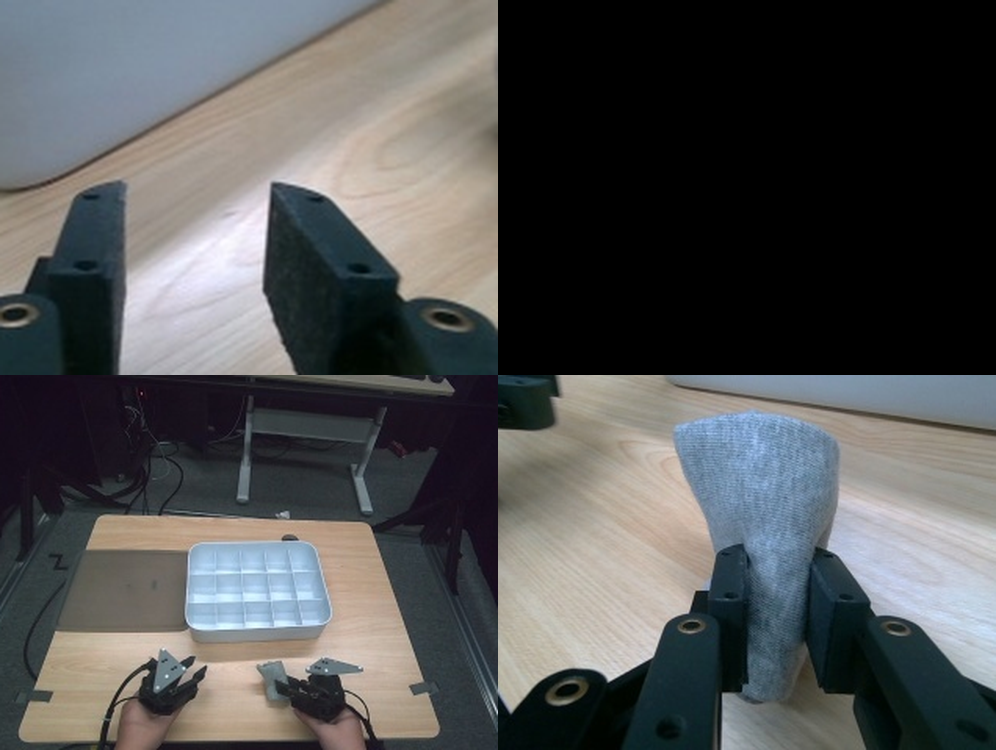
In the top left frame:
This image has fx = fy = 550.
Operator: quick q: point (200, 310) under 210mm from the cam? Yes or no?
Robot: Yes
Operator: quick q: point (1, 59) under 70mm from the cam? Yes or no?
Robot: No
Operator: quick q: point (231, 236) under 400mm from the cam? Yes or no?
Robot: Yes
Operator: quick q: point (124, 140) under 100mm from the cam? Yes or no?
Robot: No
